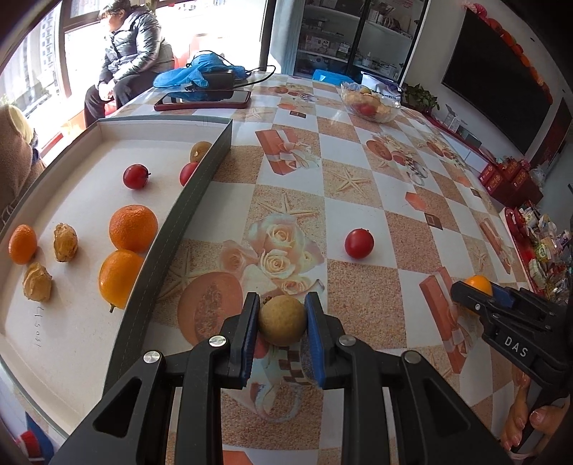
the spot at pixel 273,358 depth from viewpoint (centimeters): 11.4
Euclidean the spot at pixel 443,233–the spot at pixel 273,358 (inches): 8.8
